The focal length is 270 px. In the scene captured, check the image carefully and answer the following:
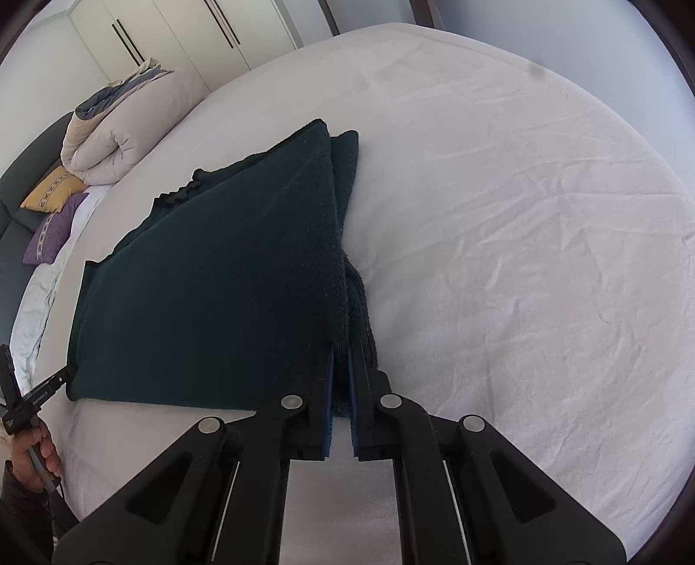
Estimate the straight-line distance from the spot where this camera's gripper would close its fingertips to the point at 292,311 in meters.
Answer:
0.051

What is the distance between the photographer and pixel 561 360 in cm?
10.5

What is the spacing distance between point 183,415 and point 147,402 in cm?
5.6

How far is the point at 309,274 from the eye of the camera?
173 millimetres

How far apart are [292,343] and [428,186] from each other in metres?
0.157

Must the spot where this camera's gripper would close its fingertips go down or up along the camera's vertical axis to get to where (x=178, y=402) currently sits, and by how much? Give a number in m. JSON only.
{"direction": "down", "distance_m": 0.056}

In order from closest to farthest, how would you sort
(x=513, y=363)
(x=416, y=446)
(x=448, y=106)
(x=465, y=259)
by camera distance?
(x=416, y=446) → (x=513, y=363) → (x=465, y=259) → (x=448, y=106)

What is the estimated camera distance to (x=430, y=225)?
6.96 inches

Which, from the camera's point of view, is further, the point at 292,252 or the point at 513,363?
the point at 292,252

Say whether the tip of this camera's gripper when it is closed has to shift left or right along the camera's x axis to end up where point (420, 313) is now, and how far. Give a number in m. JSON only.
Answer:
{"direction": "right", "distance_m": 0.046}

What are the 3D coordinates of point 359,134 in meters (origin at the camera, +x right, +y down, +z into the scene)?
(0.023, -0.167, 0.268)

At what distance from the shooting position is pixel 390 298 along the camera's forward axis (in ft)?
0.523

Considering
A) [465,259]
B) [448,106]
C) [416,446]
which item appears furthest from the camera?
[448,106]

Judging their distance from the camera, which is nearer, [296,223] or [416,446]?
[416,446]

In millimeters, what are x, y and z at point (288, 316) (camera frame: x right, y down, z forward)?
(-32, 20, 166)

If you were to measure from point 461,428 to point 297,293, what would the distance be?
127 millimetres

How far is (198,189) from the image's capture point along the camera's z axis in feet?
1.081

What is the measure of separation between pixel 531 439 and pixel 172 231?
1.215 ft

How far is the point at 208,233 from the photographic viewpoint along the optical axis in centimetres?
23.6

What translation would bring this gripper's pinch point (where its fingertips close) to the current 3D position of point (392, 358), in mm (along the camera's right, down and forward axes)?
(29, 5, 12)

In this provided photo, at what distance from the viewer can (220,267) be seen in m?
0.207

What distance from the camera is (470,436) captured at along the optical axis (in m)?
0.062

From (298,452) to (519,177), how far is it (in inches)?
8.73

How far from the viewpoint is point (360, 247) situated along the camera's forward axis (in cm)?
18.6

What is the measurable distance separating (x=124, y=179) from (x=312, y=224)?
42.27 inches

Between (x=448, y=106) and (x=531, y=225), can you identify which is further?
(x=448, y=106)

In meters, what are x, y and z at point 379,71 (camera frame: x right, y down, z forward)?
(0.078, -0.402, 0.387)
